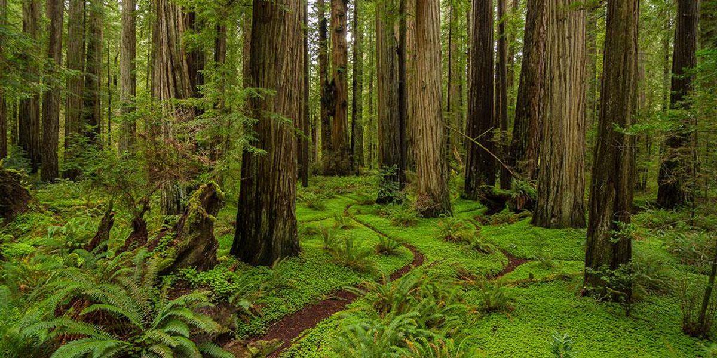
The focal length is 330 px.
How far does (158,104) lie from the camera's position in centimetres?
475

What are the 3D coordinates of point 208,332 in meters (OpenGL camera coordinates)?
(-1.34, -1.37, -2.95)

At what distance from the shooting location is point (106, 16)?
1842 centimetres

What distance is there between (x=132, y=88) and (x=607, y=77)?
15243mm

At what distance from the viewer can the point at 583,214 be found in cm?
689

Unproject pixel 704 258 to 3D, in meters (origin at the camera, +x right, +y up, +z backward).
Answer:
(4.35, -1.00, -4.15)

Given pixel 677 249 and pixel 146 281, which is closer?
pixel 146 281

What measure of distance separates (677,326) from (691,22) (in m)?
10.2

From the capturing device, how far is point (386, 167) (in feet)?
34.4

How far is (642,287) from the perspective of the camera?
3.89 m

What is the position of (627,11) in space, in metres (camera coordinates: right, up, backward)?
(2.91, 1.82, -3.58)

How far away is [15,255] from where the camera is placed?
183 inches

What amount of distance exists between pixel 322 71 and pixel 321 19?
2.49 m

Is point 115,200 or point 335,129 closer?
point 115,200

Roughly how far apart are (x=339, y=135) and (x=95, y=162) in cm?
1074

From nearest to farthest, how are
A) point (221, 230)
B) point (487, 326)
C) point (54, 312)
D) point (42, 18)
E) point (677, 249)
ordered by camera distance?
point (54, 312)
point (487, 326)
point (677, 249)
point (221, 230)
point (42, 18)

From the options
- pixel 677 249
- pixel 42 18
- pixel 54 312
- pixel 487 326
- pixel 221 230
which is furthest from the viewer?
pixel 42 18

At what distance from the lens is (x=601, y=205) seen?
149 inches

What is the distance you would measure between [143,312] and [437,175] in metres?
6.73

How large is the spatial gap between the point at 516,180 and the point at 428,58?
385 cm

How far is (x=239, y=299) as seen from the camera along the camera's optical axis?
12.5ft

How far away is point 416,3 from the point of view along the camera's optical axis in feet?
27.5
